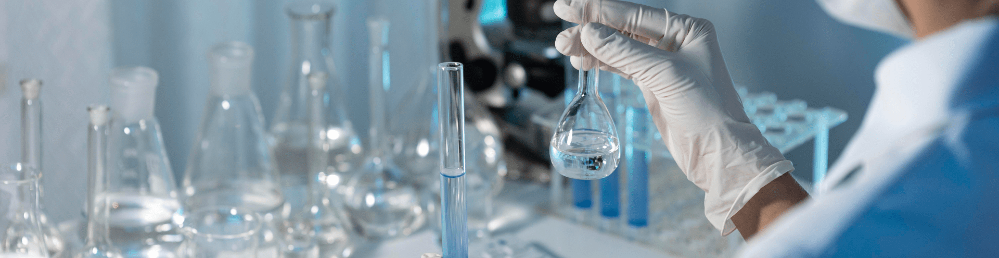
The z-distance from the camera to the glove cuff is 75.4 centimetres.
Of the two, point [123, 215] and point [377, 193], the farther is point [377, 193].
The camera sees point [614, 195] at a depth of 106.9 centimetres.
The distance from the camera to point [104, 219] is 83.3 centimetres.
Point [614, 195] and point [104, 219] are 52.2 centimetres apart.
